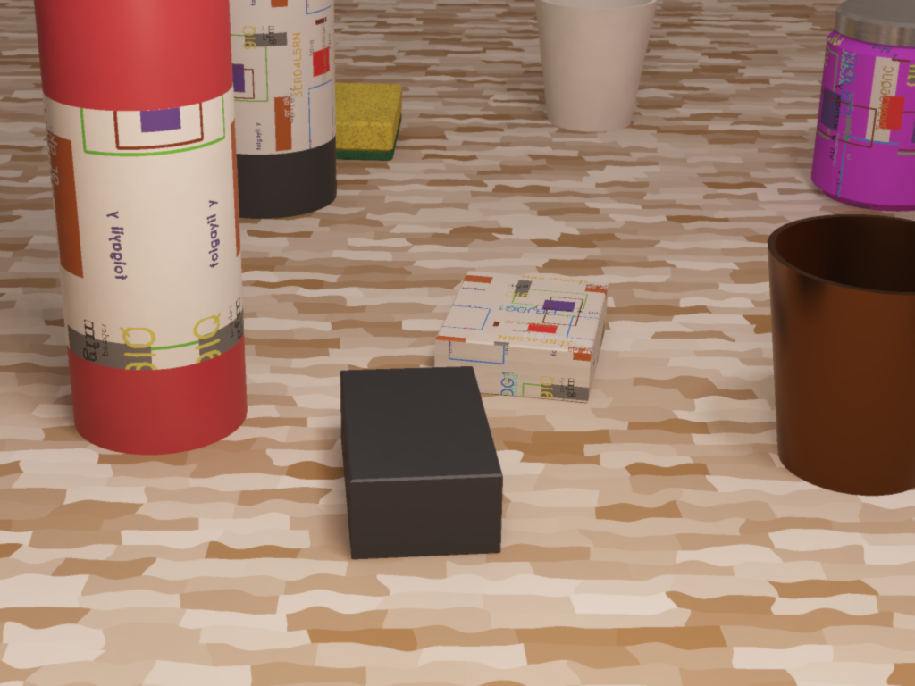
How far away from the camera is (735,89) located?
3.981 feet

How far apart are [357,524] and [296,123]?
1.275 ft

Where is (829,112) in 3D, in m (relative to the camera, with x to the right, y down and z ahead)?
(0.229, -0.141, 0.958)

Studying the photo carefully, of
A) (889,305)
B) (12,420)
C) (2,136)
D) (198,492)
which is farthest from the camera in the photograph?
(2,136)

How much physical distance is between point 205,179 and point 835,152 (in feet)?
1.561

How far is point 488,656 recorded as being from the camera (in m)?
0.533

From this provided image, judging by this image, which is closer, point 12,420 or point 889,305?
point 889,305

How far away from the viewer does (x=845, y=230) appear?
2.191ft

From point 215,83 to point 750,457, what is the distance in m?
0.273

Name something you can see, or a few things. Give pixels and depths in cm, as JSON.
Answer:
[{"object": "box", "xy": [526, 334], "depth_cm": 71.7}]

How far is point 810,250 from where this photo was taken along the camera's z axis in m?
0.665

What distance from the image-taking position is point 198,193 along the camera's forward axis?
0.623 m

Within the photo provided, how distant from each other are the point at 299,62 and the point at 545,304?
24.6cm

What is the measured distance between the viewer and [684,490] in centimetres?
64.0

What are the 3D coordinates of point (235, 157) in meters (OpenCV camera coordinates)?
(-0.092, -0.077, 0.646)

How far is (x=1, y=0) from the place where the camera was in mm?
1463

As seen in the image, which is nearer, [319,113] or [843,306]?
[843,306]

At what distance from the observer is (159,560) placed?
0.585 meters
